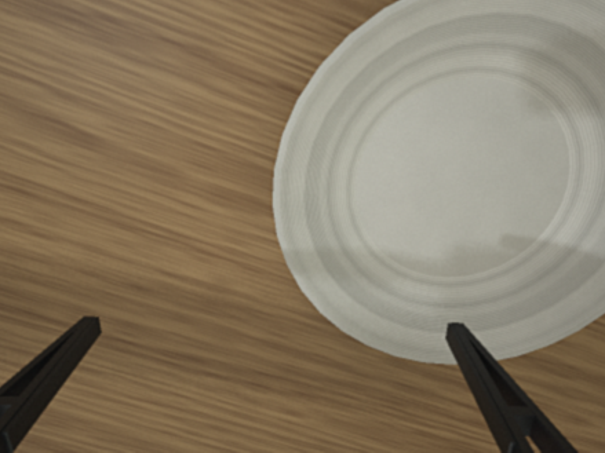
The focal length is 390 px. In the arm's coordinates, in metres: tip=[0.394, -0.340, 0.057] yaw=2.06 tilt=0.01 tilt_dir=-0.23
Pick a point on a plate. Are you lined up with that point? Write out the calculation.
Plate: pixel (474, 165)
Spot straight below the gripper: (285, 230)
Offset right in the picture ≈ 0.089 m
Offset up in the picture ≈ 0.026 m
Picture right, in the arm's axes = (cos(yaw), sin(yaw)) = (cos(2.06), sin(2.06)) = (-0.470, 0.883)
Picture up, in the arm's axes = (-sin(yaw), cos(yaw)) = (-0.883, -0.470)
Move = offset right × picture right + offset up × picture up = 0.089 × (-0.470, 0.883) + 0.026 × (-0.883, -0.470) = (-0.065, 0.066) m
Target = tip + move = (0.394, -0.340) + (-0.065, 0.066) = (0.329, -0.274) m
Distance to move = √((-0.065)² + 0.066²) = 0.093 m
Lined up (within 0.02 m)? 0.093 ≥ 0.02, so no
